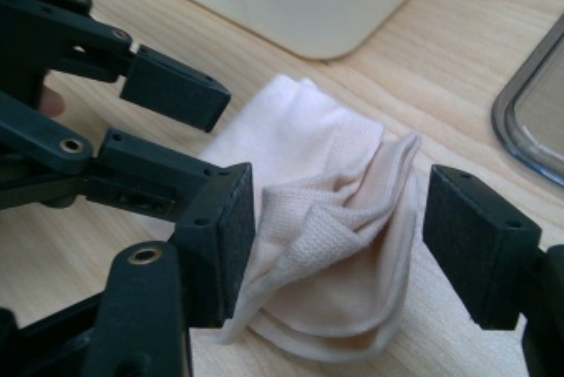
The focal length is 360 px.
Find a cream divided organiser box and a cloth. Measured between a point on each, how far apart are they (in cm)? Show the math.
Cream divided organiser box: at (317, 17), depth ≈ 16.0 cm
Cloth: at (320, 303), depth ≈ 11.8 cm
Difference across the image ≈ 11.3 cm
Depth difference = 16.0 − 11.8 = 4.2 cm
Straight-line distance = √(difference across the image² + depth difference²) = √(11.3² + 4.2²) = 12.1 cm
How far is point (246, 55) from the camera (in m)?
0.195
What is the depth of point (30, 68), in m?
0.124
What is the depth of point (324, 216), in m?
0.095
